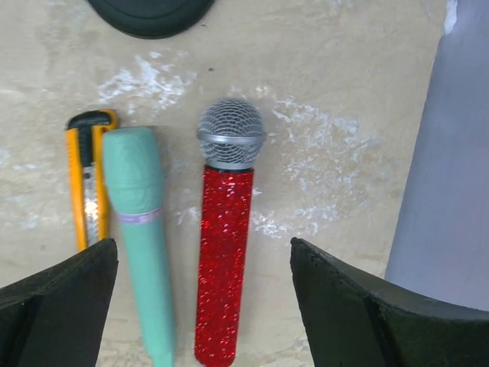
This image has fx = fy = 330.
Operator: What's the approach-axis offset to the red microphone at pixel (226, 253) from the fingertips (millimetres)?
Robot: 59 mm
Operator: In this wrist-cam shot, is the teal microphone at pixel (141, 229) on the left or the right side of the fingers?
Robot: left
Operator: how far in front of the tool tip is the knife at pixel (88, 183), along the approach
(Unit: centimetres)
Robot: 11 cm
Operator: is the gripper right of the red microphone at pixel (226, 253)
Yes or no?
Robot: no
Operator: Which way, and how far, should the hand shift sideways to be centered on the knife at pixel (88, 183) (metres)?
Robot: 0.10 m to the left
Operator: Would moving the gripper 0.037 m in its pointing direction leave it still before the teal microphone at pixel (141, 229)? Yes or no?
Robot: yes
